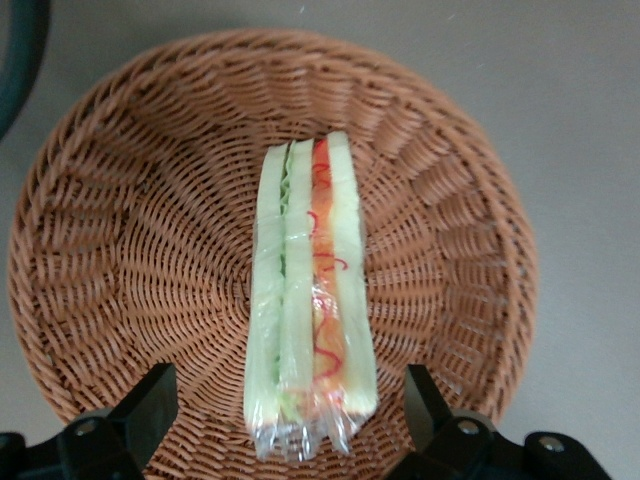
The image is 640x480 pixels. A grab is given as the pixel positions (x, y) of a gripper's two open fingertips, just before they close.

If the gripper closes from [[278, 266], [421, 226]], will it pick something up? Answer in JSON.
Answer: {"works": false, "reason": "finger_hits_object"}

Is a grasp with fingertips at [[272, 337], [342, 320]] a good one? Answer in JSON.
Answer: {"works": false, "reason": "too_narrow"}

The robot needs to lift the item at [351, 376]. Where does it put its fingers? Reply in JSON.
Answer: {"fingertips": [[212, 349], [406, 307]]}

